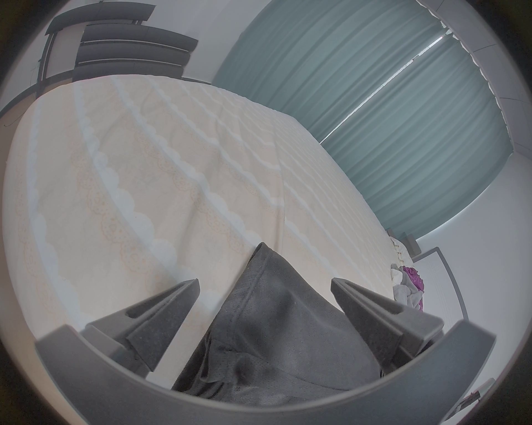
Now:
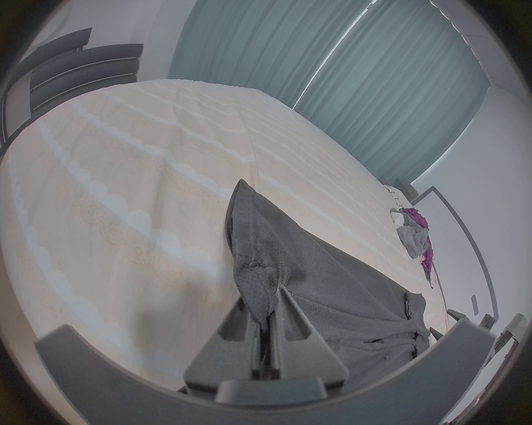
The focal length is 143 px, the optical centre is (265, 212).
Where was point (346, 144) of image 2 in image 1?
[363, 189]
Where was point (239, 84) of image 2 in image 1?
[277, 107]
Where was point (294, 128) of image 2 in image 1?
[321, 168]
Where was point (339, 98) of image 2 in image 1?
[367, 144]
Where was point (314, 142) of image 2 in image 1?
[335, 186]
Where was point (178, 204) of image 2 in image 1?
[204, 241]
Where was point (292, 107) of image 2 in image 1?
[320, 142]
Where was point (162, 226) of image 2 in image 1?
[186, 262]
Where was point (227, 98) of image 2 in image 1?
[266, 123]
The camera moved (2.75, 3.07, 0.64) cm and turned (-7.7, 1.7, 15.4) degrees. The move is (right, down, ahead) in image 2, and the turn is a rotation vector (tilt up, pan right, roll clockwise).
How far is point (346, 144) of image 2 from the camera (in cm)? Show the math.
Match in image 1: (363, 189)
Lens distortion: too large to triangulate
Depth ~ 131.0 cm
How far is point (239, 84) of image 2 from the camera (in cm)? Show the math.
Match in image 1: (277, 107)
Lens distortion: too large to triangulate
Depth ~ 114.6 cm
